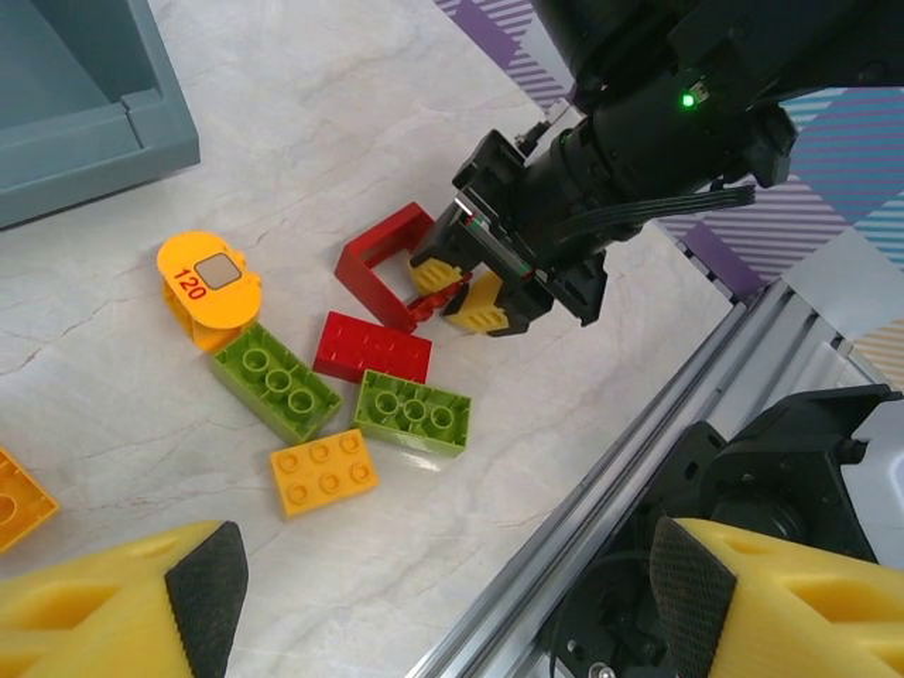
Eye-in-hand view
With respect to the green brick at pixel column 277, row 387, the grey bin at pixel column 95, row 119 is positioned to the left in the frame.
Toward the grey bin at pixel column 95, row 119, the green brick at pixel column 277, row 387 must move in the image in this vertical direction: up.
